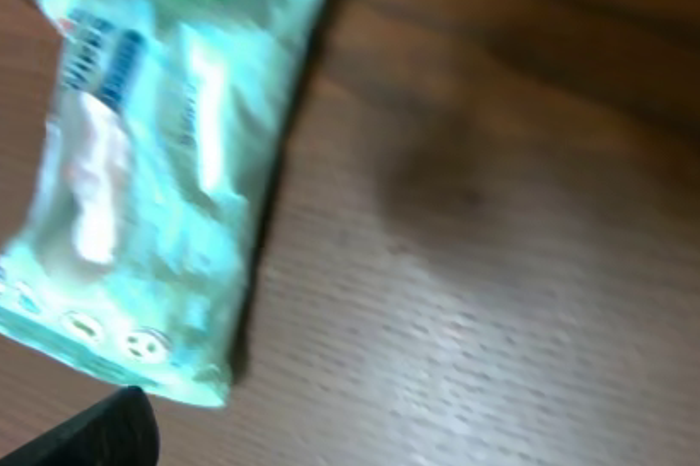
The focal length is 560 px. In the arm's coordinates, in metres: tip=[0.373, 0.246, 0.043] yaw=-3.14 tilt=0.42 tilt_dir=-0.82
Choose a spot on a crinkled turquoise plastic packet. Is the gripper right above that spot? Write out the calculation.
Crinkled turquoise plastic packet: pixel (111, 285)
Where the gripper would land: (482, 335)
Gap right in the picture ~ -0.083 m
Gap up in the picture ~ 0.015 m
Picture right, in the arm's axes = (cos(yaw), sin(yaw)) = (cos(-3.14), sin(-3.14)) = (-1.000, -0.002)
Picture up, in the arm's axes = (-sin(yaw), cos(yaw)) = (0.002, -1.000)
Move = gap right * picture right + gap up * picture up = -0.083 * (-1.000, -0.002) + 0.015 * (0.002, -1.000) = (0.083, -0.015) m
New position = tip + move = (0.373, 0.246) + (0.083, -0.015) = (0.456, 0.231) m
Distance to move = sqrt(0.083**2 + (-0.015)**2) = 0.084 m
Lined up (within 0.02 m)? 0.084 >= 0.02, so no
